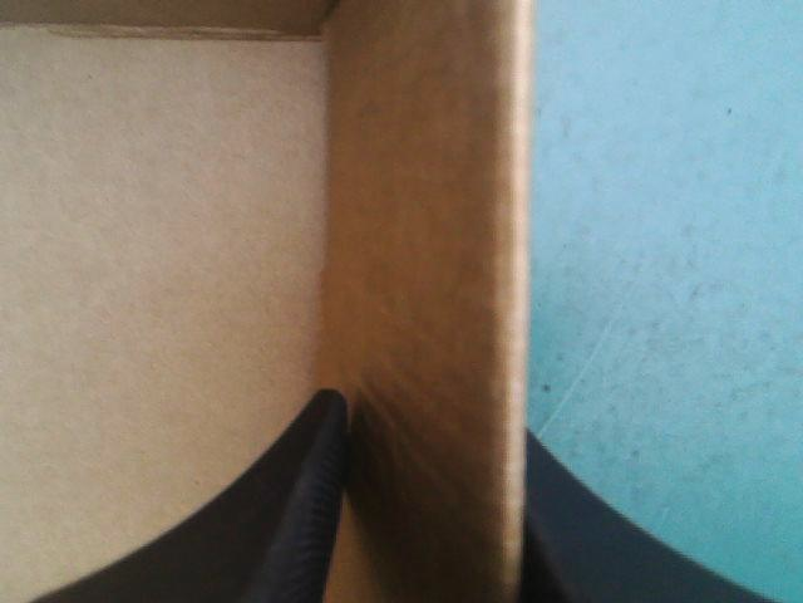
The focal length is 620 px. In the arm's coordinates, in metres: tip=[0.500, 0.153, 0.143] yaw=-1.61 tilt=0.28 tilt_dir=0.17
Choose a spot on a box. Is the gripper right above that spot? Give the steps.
Box: pixel (264, 200)
Going straight down, the gripper lands at: (414, 373)
Error right in the image ~ -0.041 m
Error up in the image ~ 0.046 m
Image right, in the arm's axes = (cos(yaw), sin(yaw)) = (cos(-1.61), sin(-1.61)) = (-0.039, -0.999)
Image up, in the arm's axes = (-sin(yaw), cos(yaw)) = (0.999, -0.039)
Move = error right * image right + error up * image up = -0.041 * (-0.039, -0.999) + 0.046 * (0.999, -0.039) = (0.048, 0.039) m
Target = tip + move = (0.500, 0.153) + (0.048, 0.039) = (0.548, 0.192) m
Distance to move = sqrt(0.048**2 + 0.039**2) = 0.062 m
Lined up (within 0.02 m)? 0.062 >= 0.02, so no
